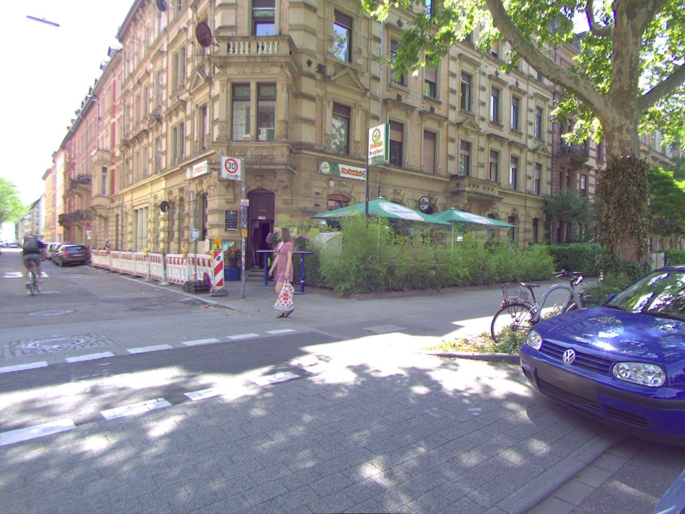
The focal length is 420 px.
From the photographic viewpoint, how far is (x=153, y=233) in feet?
84.9

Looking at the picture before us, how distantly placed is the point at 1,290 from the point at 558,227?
30.4 metres

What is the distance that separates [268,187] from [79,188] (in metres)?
38.5

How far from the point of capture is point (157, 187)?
24990 millimetres

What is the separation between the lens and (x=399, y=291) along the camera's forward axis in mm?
12339

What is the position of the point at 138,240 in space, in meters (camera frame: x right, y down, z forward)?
(-13.53, -1.08, 29.01)

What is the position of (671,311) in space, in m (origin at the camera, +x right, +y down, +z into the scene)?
(2.98, 0.47, 3.71)

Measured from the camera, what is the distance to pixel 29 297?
1209 cm

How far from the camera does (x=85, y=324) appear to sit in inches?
308

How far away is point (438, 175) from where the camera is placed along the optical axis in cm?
2192

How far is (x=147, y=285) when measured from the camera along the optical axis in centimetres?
1599

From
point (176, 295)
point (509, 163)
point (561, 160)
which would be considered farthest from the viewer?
point (561, 160)

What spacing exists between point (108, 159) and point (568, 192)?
117 feet

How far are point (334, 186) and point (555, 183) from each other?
19825 mm

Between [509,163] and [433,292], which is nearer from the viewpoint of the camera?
[433,292]

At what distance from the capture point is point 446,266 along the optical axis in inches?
526

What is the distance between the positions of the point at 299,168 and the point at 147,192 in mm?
13875

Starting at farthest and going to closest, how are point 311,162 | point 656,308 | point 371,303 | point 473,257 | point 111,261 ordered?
point 111,261 → point 311,162 → point 473,257 → point 371,303 → point 656,308

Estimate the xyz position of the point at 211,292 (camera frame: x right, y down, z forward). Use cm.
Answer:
(-381, 100, 1261)

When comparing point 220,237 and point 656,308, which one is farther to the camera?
point 220,237

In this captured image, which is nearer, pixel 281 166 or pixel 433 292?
pixel 433 292

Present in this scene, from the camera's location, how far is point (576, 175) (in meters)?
32.0

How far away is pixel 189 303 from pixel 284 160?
668 cm
